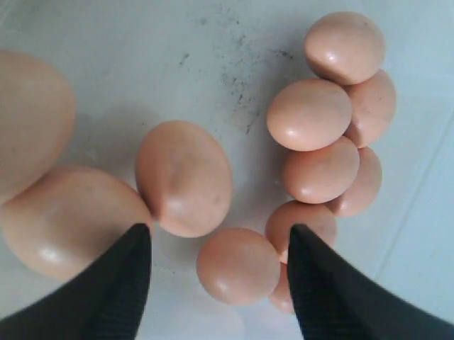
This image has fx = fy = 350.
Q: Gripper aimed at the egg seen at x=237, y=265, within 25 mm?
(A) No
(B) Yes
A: (A)
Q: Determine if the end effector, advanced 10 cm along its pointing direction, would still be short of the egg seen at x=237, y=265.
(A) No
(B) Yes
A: (A)
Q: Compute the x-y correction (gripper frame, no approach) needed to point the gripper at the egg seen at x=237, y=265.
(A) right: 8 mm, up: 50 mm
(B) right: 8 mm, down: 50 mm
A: (B)
